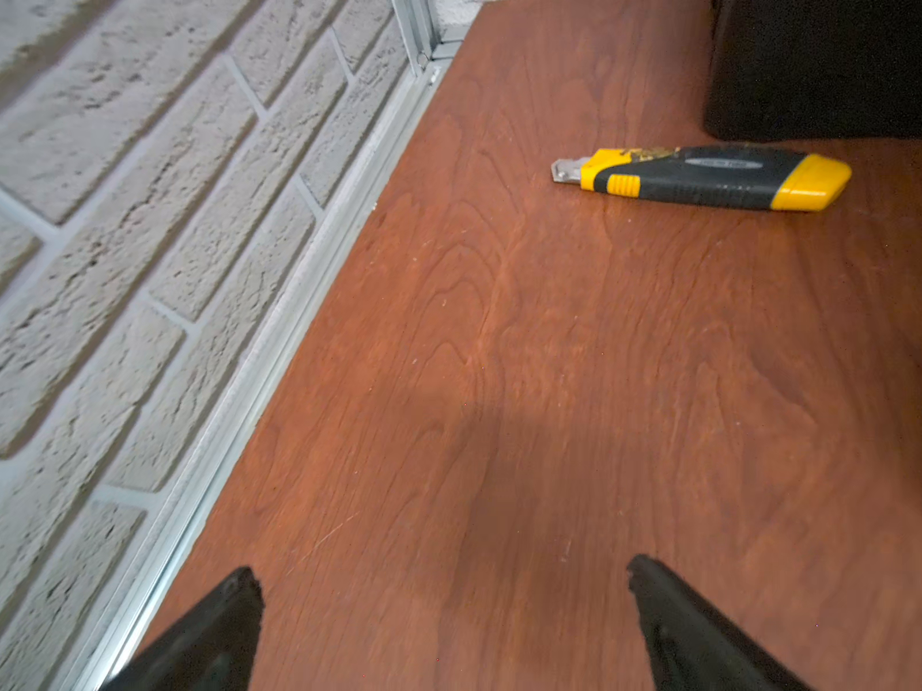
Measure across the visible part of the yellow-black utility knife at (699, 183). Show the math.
True size: about 3.4 cm
Edge pixels: (698, 205), (702, 145)
Size in the image = sqrt((702 - 698)^2 + (205 - 145)^2) = 60 px
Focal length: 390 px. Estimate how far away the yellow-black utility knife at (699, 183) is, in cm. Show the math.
Depth = focal length * true size / size in the image = 390 * 3.4 / 60 = 22.1 cm
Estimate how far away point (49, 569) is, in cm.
23.1
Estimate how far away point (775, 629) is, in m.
0.146
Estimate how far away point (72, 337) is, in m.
0.223
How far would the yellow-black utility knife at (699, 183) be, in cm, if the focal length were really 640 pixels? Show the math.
Depth = focal length * true size / size in the image = 640 * 3.4 / 60 = 36.3 cm
